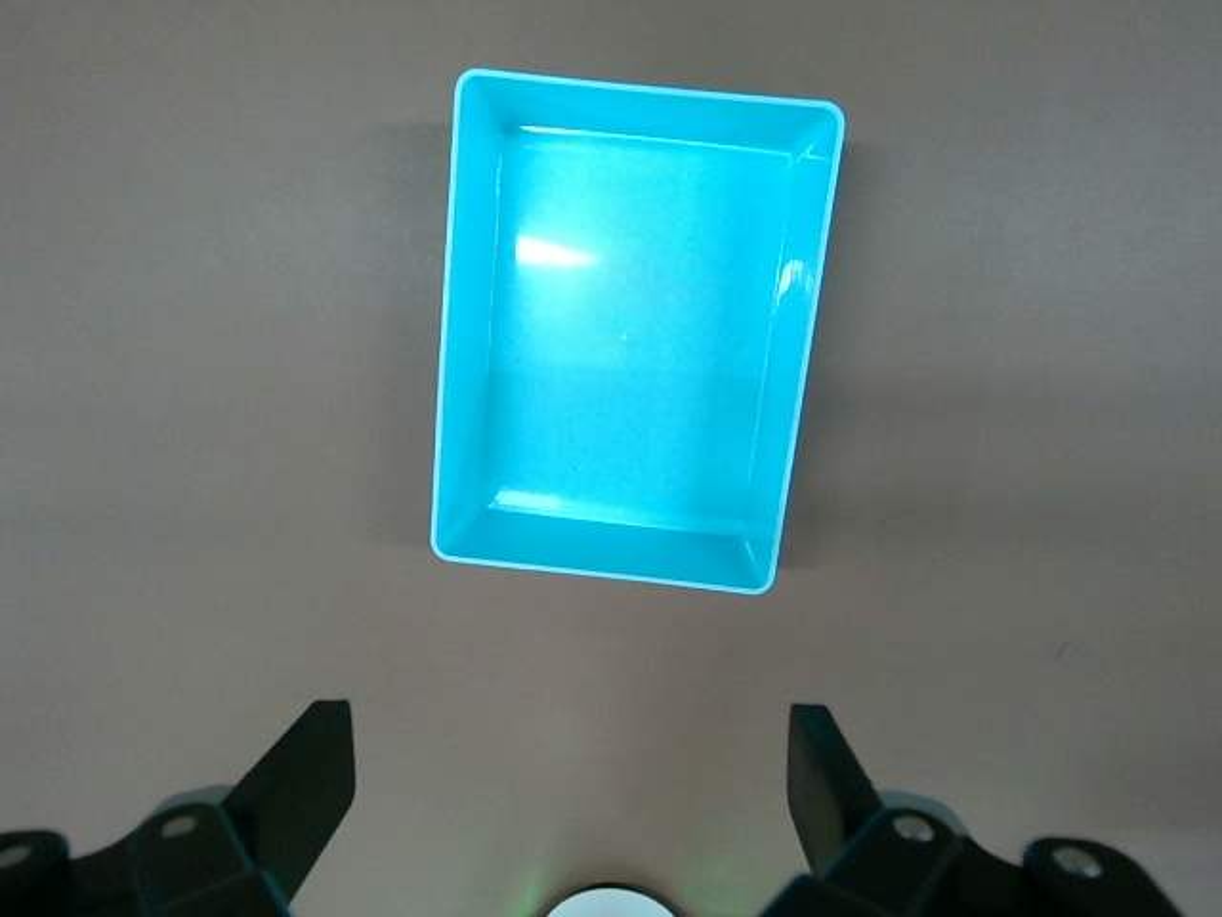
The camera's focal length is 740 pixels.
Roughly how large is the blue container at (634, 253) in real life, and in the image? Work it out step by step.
True size ≈ 32.2 cm
Edges: (607, 575), (652, 88)
Size in the image = sqrt((652 - 607)^2 + (575 - 88)^2) = 489 px
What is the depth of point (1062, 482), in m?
0.595
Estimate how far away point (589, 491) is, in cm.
61.0
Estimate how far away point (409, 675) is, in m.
0.652
